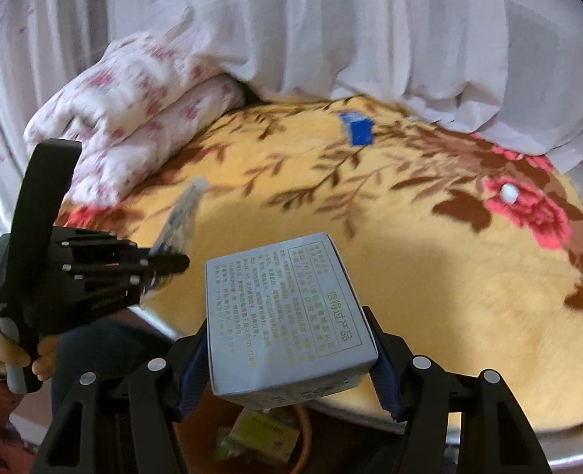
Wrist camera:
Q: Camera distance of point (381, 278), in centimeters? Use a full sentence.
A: The distance between the lens and point (381, 278) is 22.8cm.
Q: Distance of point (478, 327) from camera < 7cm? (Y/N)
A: N
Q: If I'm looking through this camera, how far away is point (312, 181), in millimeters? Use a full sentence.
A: Point (312, 181) has a depth from the camera of 387mm.
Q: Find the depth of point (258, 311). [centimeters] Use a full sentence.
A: The depth of point (258, 311) is 9.4cm.
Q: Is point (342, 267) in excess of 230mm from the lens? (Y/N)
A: N
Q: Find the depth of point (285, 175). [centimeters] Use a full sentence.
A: From the viewpoint of this photo, point (285, 175) is 40.4cm away.
